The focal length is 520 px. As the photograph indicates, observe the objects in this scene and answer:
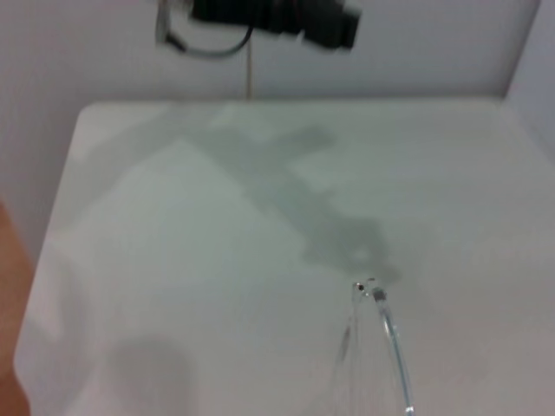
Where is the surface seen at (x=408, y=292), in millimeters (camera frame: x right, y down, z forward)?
(119, 80, 504)

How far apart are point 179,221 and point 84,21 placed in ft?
0.973

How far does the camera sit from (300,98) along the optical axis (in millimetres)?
792

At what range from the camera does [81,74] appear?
0.707 metres

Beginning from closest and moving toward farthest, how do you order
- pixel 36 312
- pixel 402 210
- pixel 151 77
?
pixel 36 312, pixel 402 210, pixel 151 77

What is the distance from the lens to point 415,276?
0.522m

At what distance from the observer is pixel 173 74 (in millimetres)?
730

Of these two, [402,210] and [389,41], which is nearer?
[402,210]

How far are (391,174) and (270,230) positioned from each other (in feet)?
0.615

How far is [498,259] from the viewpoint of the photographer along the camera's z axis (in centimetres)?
54.8

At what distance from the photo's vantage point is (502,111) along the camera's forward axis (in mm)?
791

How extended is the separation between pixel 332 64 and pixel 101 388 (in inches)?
21.31

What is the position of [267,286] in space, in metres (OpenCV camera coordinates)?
(-0.015, 0.073, 0.496)

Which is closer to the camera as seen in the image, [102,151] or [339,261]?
[339,261]

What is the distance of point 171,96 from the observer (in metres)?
0.751

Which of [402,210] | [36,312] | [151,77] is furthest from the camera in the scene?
[151,77]

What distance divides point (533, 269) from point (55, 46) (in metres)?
0.622

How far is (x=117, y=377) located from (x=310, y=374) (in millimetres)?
151

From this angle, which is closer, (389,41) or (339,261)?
(339,261)

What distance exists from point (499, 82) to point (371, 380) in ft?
1.894

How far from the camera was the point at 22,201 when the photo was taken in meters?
0.851

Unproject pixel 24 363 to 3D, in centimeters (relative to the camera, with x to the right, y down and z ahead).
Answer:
(-20.3, 12.2, 41.7)

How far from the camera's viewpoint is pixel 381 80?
0.795m
